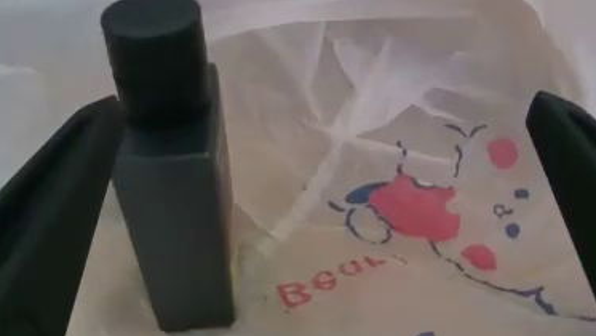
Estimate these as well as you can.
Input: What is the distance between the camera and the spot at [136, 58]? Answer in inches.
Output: around 6 inches
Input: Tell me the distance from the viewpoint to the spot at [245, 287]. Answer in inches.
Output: around 10 inches
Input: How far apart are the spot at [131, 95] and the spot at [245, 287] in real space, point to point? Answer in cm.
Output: around 12 centimetres
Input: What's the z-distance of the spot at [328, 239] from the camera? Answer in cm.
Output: around 27 centimetres
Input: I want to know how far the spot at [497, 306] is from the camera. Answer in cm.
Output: around 24 centimetres
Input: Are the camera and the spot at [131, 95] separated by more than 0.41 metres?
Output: no
